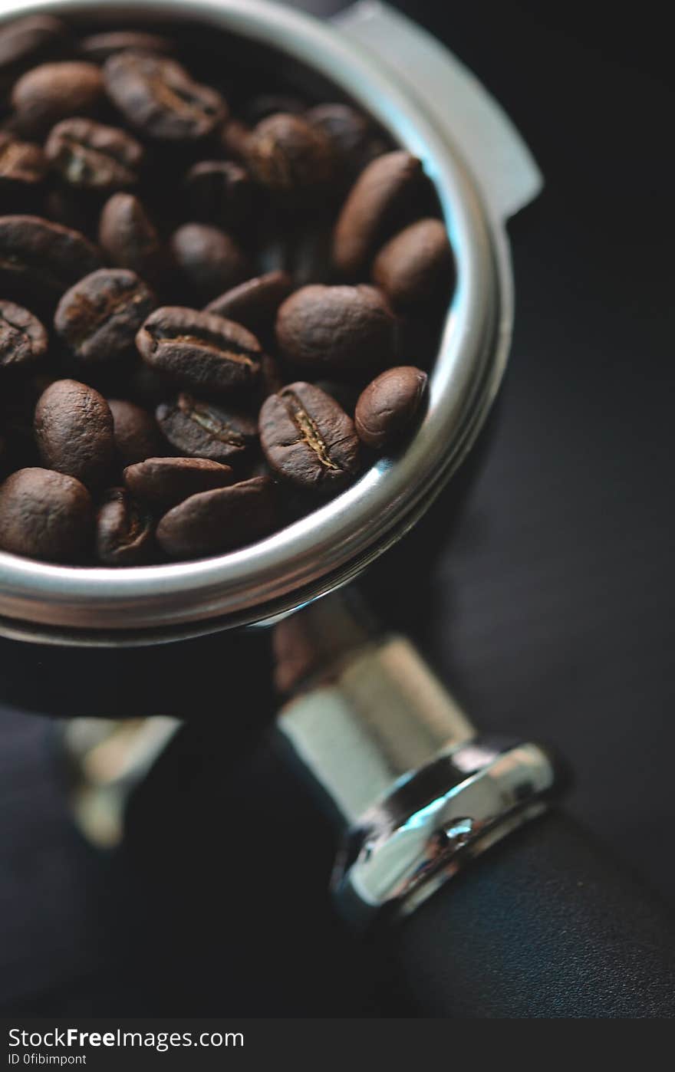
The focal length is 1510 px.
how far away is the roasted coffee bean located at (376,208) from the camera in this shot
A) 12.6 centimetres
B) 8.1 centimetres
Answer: A)
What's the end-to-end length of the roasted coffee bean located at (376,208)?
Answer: 1.2 centimetres.
